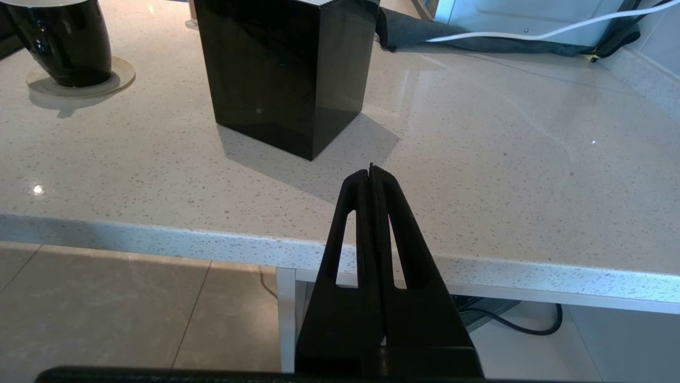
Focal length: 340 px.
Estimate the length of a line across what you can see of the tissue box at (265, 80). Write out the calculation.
True size: about 17.0 cm
Opposite edges: (208, 80), (366, 80)
Size in the image = 366 - 208 = 158 px
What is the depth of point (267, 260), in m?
0.296
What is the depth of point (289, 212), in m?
0.303
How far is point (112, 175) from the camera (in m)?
0.315
